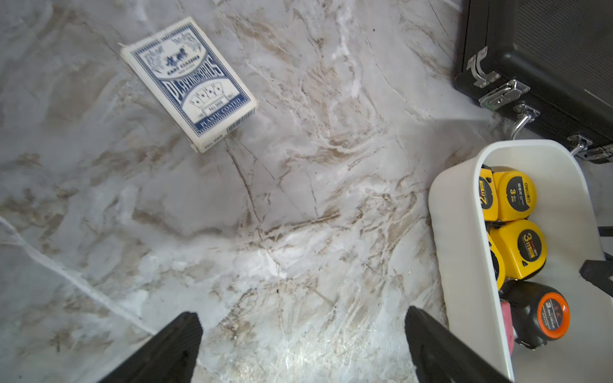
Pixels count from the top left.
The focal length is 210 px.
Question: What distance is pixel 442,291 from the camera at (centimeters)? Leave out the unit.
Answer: 24.2

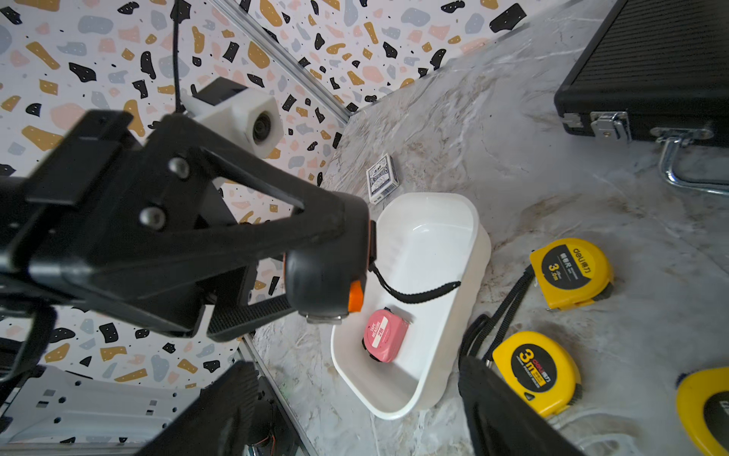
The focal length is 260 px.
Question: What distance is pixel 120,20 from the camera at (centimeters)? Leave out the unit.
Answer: 57.2

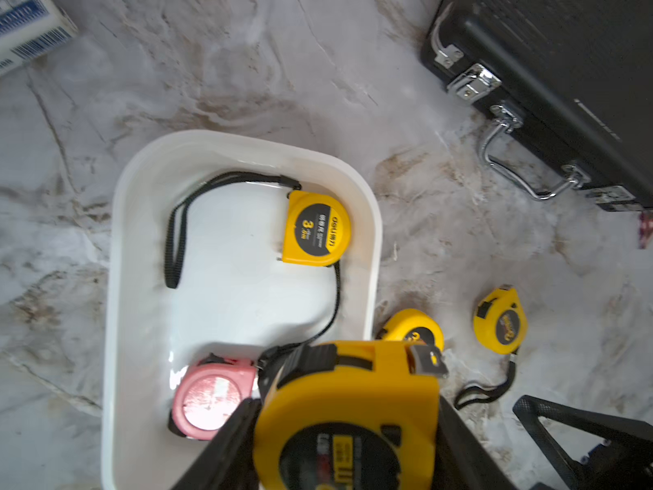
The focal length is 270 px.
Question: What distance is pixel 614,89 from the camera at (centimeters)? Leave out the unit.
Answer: 22.8

